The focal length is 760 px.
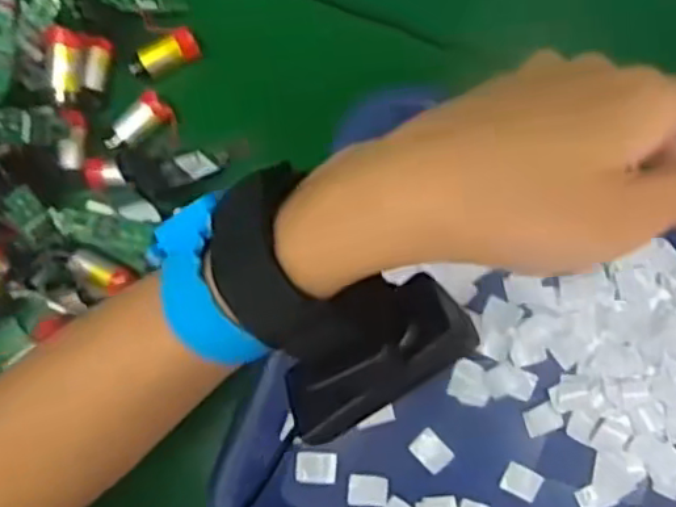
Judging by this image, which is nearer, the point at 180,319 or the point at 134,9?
the point at 180,319

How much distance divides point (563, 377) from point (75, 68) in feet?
0.958

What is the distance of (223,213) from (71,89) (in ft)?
0.626

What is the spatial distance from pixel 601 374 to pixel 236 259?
0.233m

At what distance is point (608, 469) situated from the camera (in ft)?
1.260

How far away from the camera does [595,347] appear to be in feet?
1.276

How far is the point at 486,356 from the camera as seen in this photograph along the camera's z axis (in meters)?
0.394

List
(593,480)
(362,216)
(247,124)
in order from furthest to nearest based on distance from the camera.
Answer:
(247,124)
(593,480)
(362,216)

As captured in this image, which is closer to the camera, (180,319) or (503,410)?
(180,319)

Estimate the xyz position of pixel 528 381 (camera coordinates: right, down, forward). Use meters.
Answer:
(0.101, 0.069, 0.391)

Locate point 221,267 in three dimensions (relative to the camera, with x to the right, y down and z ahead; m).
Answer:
(-0.035, 0.005, 0.240)

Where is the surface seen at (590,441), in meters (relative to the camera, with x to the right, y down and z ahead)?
(0.134, 0.101, 0.386)

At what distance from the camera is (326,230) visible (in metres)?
0.229

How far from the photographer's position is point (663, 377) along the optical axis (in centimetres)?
38.2

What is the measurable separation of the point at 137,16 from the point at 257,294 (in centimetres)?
22.2

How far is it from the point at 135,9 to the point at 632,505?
36.1cm

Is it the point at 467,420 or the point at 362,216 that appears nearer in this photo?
the point at 362,216

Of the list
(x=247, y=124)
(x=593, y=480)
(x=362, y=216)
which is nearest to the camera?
(x=362, y=216)

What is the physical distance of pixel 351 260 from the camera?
230 millimetres

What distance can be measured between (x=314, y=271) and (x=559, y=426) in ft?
0.723

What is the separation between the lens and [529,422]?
0.390 metres

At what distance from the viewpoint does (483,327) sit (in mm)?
396

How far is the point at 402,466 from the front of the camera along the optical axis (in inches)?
15.44
